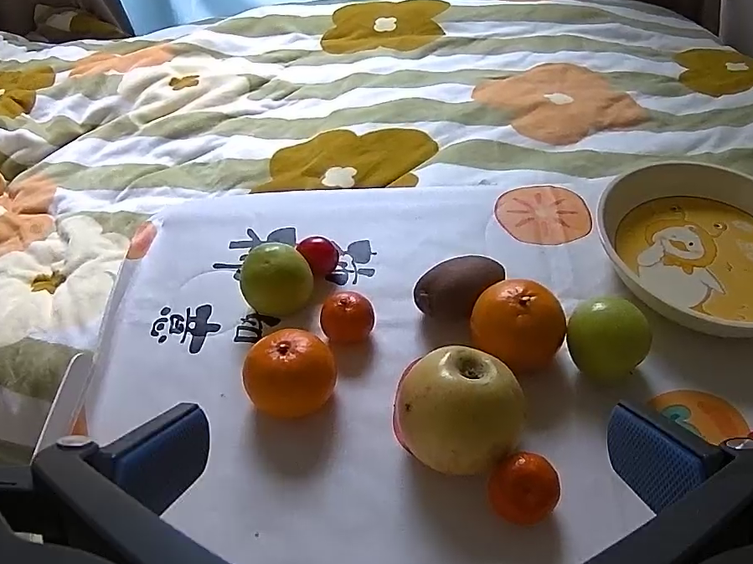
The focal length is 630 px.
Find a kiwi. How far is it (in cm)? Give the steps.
Location: (449, 288)
Endpoints: (427, 316), (482, 256)
Size in the image = √((482 - 427)² + (316 - 256)²) = 81 px
Physical size ≈ 5.7 cm
Depth = focal length · physical size / size in the image = 630 · 5.7 / 81 = 44.3 cm
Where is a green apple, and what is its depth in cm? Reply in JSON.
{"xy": [607, 330], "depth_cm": 37.1}
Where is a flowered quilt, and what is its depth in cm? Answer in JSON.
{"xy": [16, 164], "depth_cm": 99.0}
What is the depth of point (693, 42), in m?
1.226
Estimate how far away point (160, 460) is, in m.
0.119
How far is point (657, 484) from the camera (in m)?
0.114
